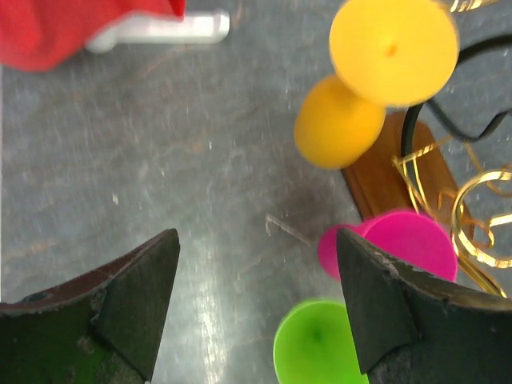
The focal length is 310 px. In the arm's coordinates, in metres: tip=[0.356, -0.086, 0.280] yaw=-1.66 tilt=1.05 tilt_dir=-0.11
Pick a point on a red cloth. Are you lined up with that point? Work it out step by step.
Red cloth: pixel (42, 31)
Going straight down, the gripper lands at: (251, 239)
Gap right in the picture ≈ -0.217 m
Gap up in the picture ≈ 0.213 m
Picture right, in the arm's axes = (cos(yaw), sin(yaw)) = (cos(-1.66), sin(-1.66)) = (-0.089, -0.996)
Picture up, in the arm's axes = (-sin(yaw), cos(yaw)) = (0.996, -0.089)
Move = gap right · picture right + gap up · picture up = -0.217 · (-0.089, -0.996) + 0.213 · (0.996, -0.089) = (0.231, 0.197) m
New position = tip + move = (0.356, -0.086) + (0.231, 0.197) = (0.587, 0.111) m
Length of the move = √(0.231² + 0.197²) = 0.304 m
Lined up (within 0.02 m)? 0.304 ≥ 0.02, so no
